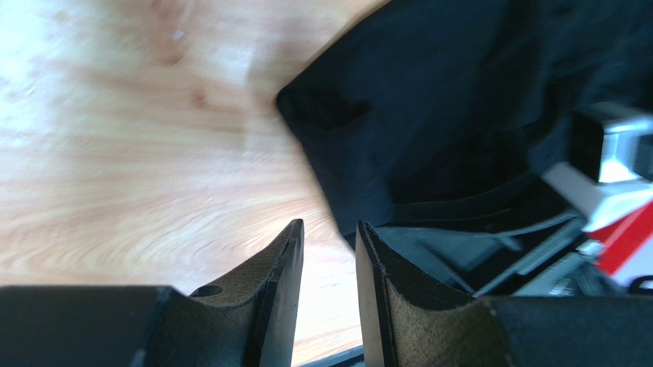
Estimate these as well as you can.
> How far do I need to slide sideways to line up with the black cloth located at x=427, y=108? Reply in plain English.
6.3 cm to the right, more or less.
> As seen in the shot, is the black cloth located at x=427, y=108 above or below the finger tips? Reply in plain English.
In the shot, the black cloth located at x=427, y=108 is above the finger tips.
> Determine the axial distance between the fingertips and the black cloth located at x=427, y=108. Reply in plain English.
Still 9.7 cm.
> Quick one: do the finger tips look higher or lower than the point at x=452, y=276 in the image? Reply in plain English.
The finger tips are higher in the image.
